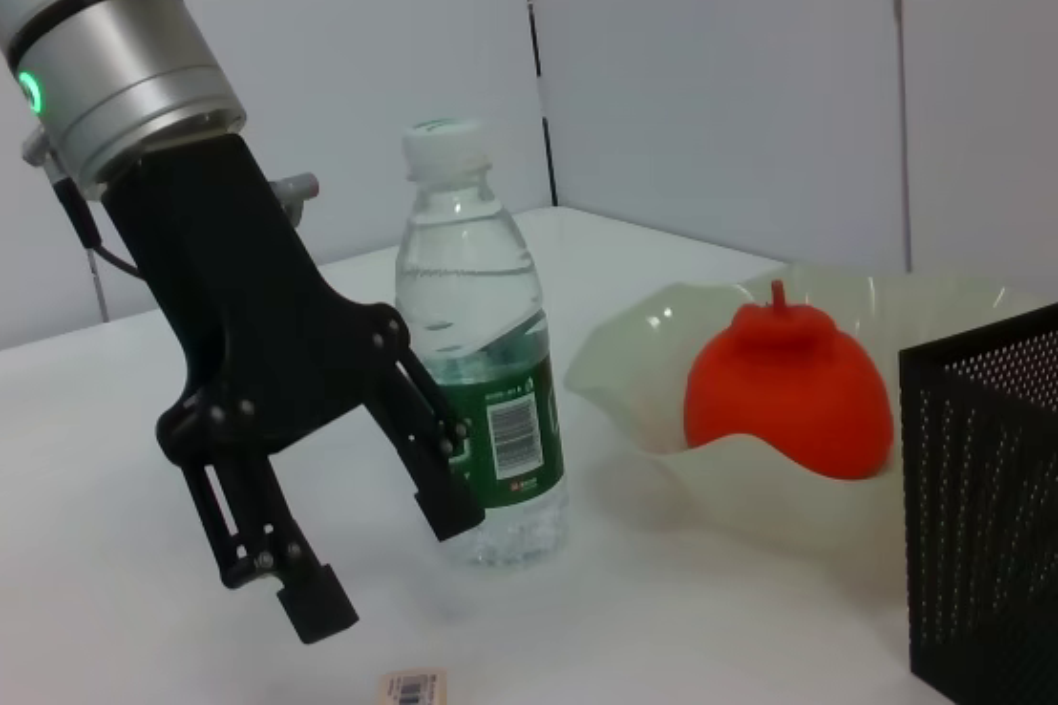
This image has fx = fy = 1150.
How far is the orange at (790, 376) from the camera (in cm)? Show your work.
Physical size ≈ 7.9 cm
Edges: (698, 356), (886, 397)
Size in pixels = √((886 − 698)² + (397 − 356)²) = 192 px
Distance = focal length × physical size / size in pixels = 1150 × 7.9 / 192 = 47.3 cm
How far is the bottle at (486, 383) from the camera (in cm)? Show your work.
Physical size ≈ 17.8 cm
Edges: (432, 122), (524, 560)
Size in pixels = √((524 − 432)² + (560 − 122)²) = 448 px
Distance = focal length × physical size / size in pixels = 1150 × 17.8 / 448 = 45.7 cm
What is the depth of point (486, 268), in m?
0.44
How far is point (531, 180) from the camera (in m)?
1.04
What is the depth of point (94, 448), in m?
0.65
